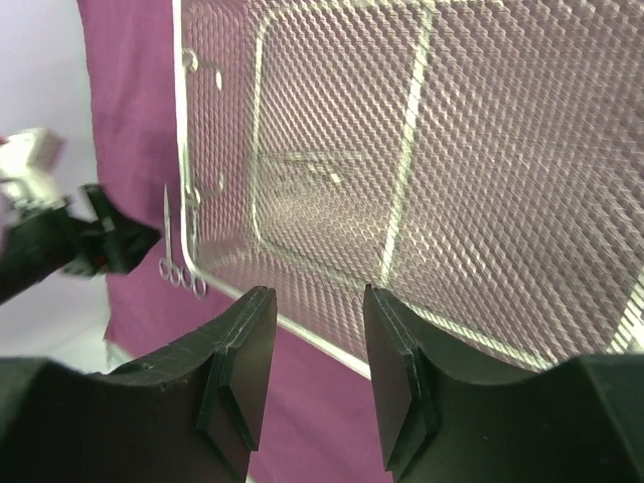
Relative to the gripper, the long scissors @ <171, 272> is on the left.
The gripper's remaining advance to be level with the long scissors @ <171, 272> is 23 cm.
The distance from the fingertips to the cloth @ <320, 427> is 30 cm.
